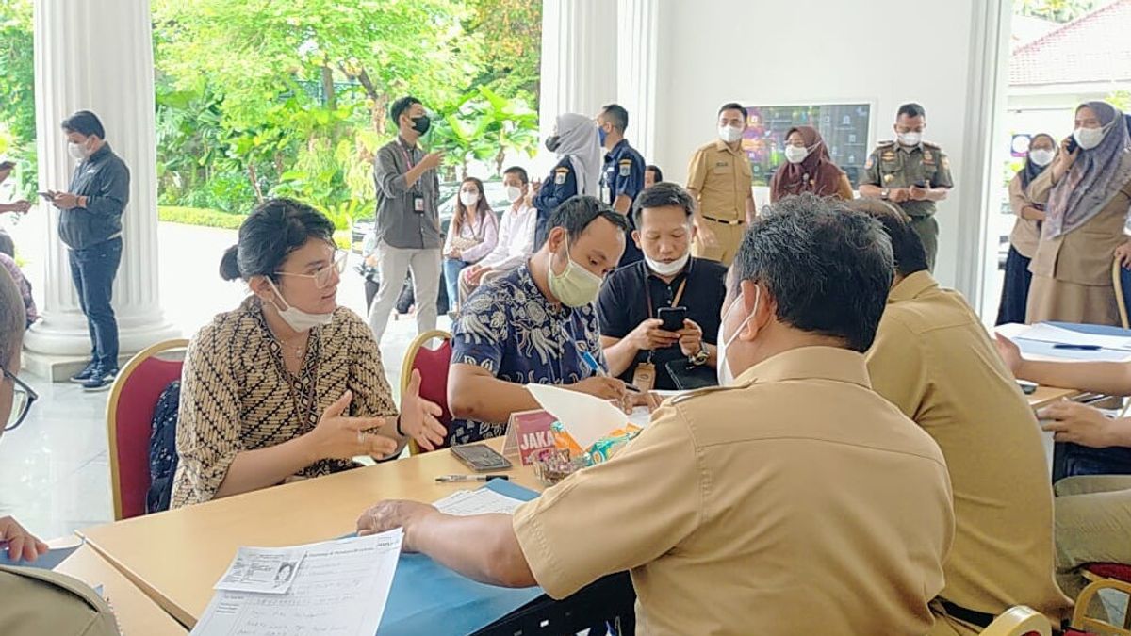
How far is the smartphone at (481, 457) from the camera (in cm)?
203.1
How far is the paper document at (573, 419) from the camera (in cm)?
191.9
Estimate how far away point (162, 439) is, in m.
2.107
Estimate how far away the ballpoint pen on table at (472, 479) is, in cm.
191.3
